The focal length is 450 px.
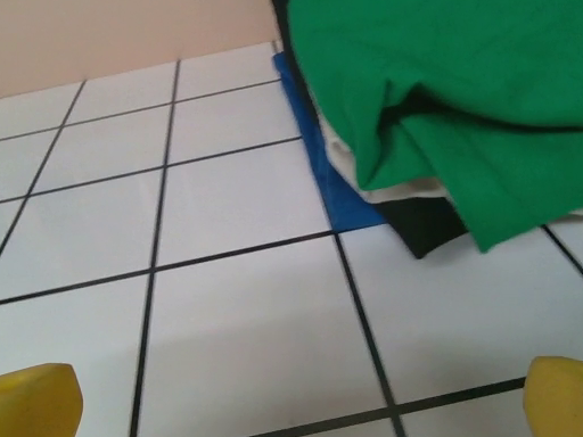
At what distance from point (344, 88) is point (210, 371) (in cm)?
12.9

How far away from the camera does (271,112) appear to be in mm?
350

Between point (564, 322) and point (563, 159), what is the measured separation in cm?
6.6

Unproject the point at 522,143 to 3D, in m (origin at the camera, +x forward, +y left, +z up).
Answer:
(0.173, -0.089, 0.029)

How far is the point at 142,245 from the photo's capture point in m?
0.256

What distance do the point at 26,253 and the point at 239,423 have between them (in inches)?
7.02

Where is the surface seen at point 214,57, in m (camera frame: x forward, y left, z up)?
(0.452, 0.077, 0.162)

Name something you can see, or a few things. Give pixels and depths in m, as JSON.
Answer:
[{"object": "green shirt", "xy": [473, 67], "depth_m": 0.176}]

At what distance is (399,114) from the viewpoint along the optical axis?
17.2 cm

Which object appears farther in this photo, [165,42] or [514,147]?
[165,42]

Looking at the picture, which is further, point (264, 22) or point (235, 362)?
point (264, 22)

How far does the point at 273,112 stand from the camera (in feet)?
1.148

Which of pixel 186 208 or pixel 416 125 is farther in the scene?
pixel 186 208

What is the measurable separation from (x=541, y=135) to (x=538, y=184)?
0.063 feet

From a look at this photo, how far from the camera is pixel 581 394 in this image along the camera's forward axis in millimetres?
76

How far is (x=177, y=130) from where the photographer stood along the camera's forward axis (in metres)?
0.352

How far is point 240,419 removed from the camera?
172 mm

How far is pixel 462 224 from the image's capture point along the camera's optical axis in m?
0.217
